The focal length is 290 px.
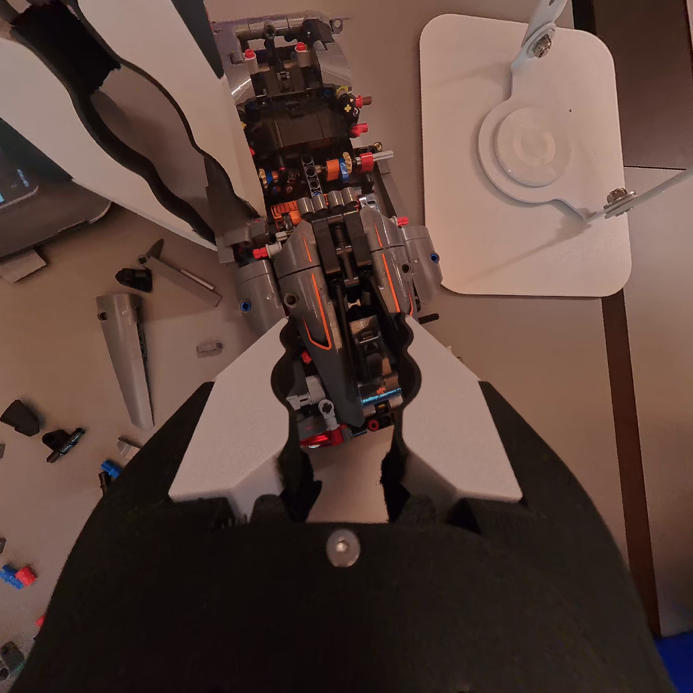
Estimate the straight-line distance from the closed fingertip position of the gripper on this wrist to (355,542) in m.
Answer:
0.113

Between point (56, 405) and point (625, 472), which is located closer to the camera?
point (56, 405)

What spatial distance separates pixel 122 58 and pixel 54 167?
0.160ft

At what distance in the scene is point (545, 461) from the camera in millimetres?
68

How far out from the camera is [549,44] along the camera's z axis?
8.35 inches

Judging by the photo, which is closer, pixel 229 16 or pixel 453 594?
pixel 453 594

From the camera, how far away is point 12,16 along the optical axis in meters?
0.094

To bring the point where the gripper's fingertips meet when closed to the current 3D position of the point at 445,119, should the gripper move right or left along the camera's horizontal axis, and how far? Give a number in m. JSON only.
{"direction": "right", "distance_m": 0.076}

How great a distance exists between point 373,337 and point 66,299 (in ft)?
0.651

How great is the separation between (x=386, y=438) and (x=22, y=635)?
0.241m

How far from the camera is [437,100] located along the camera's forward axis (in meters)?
0.225

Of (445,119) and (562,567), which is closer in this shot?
(562,567)

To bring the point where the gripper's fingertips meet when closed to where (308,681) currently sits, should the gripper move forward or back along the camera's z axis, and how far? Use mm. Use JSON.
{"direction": "back", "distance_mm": 116}

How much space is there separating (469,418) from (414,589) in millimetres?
45

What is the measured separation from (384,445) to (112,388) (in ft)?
0.594

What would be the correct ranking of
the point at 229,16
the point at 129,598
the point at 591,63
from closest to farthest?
1. the point at 129,598
2. the point at 229,16
3. the point at 591,63

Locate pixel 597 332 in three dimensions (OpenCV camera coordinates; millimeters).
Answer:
(196, -11, 227)

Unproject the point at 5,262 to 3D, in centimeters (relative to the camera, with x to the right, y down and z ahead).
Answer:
(-21.0, -5.2, 17.8)

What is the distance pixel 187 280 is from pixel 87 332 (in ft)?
0.231

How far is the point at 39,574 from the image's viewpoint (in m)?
0.172

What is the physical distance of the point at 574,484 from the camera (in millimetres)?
64

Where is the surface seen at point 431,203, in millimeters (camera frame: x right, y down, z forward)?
(63, -107, 218)

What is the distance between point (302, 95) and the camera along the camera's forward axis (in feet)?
0.552

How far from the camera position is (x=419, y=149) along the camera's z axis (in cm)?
22.3

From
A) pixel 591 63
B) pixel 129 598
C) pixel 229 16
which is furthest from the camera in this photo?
pixel 591 63

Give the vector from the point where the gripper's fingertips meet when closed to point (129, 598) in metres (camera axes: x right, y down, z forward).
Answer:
(-0.033, 0.053, -0.109)

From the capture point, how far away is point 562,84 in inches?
9.31
